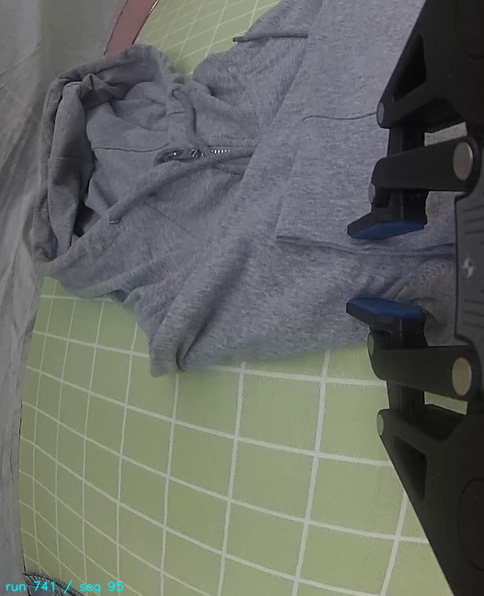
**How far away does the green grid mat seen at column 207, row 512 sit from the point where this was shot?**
Roughly 18.9 centimetres.

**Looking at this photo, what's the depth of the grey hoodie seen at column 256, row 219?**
Estimated at 17.8 centimetres.

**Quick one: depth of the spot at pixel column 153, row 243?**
That's 24.2 centimetres.

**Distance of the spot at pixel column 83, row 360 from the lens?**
It's roughly 28.0 centimetres from the lens.

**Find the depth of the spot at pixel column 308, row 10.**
The depth is 22.2 centimetres.

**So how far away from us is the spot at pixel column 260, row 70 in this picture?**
It's about 23.5 centimetres away.

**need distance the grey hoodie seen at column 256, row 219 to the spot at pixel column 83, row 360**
Somewhere around 19.6 centimetres.

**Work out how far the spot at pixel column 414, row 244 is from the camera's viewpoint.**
About 13.2 centimetres from the camera.

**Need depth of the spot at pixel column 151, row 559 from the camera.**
Around 20.1 centimetres.

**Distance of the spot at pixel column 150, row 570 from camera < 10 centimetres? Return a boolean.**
false

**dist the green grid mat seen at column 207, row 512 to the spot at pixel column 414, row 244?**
~18.3 centimetres

